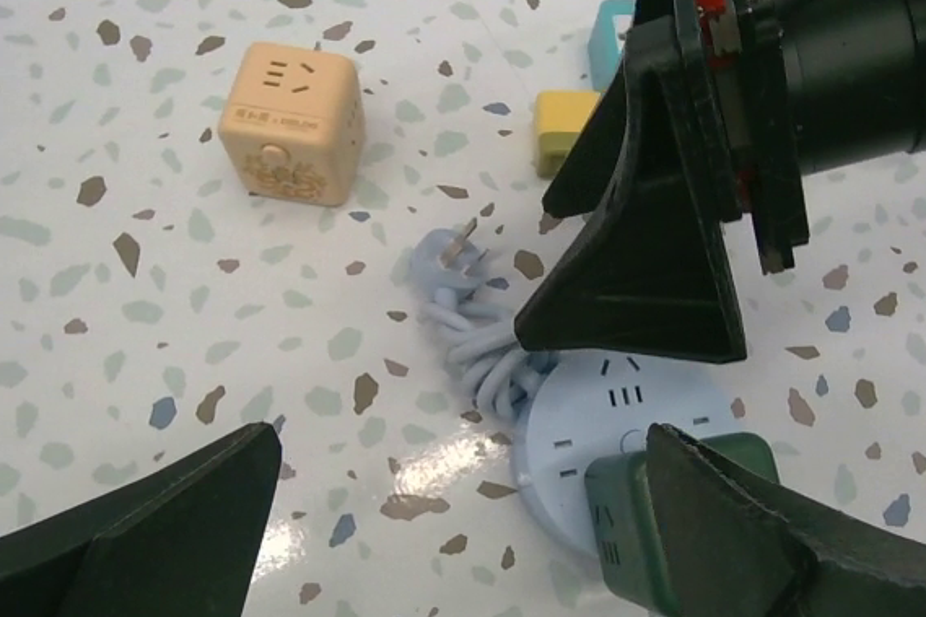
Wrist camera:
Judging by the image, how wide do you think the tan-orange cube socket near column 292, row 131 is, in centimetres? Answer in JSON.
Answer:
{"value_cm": 7.2}
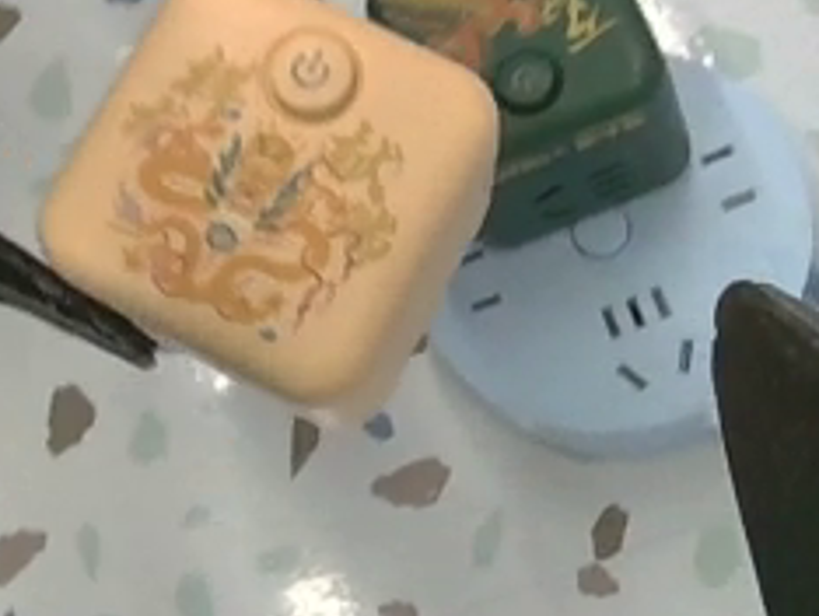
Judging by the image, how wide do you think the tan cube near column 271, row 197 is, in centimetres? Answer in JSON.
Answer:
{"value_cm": 5.9}
